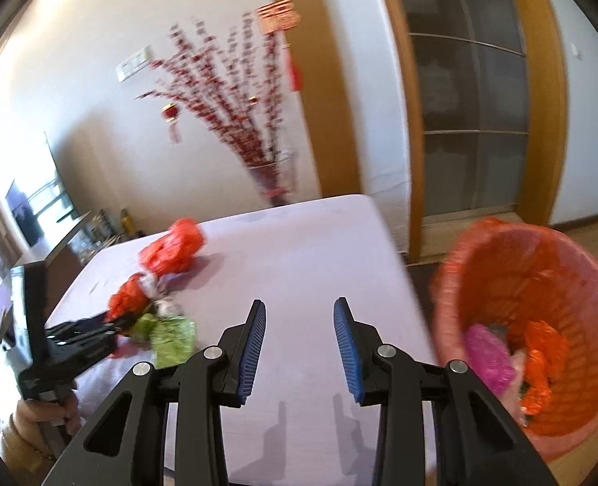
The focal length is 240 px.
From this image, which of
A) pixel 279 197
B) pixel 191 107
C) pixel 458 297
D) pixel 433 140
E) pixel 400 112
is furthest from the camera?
pixel 433 140

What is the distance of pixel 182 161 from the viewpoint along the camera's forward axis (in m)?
0.889

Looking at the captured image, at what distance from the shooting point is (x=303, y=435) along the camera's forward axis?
0.450 ft

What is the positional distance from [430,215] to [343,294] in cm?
129.5

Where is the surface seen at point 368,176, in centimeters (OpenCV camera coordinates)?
(26.3, -25.4, 88.2)

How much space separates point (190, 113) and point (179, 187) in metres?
0.333

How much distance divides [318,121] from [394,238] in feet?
2.004

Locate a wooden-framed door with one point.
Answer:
[479, 125]

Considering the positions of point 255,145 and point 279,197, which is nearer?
point 255,145

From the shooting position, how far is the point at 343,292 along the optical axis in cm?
24.3

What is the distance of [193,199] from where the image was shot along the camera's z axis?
3.267 feet

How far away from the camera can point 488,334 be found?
24.2cm

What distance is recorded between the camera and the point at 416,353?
0.169m

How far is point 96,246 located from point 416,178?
1.592 meters

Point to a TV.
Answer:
[27, 212]

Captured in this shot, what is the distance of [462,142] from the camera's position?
3.265ft

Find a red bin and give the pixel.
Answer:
(538, 315)

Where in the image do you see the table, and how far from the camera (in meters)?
[300,264], 0.292 meters

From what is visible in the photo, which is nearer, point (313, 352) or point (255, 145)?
point (313, 352)

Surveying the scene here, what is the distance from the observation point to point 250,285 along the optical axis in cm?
28.2

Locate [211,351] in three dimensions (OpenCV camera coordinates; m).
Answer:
(-0.031, 0.038, 0.076)
